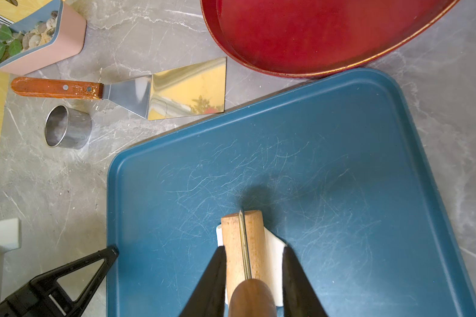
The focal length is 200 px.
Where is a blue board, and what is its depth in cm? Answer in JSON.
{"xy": [315, 156], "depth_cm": 19.8}
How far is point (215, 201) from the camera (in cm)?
22.9
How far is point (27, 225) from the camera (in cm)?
36.6
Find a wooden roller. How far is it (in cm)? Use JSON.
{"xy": [253, 216], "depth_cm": 18.3}
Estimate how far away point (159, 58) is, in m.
0.302
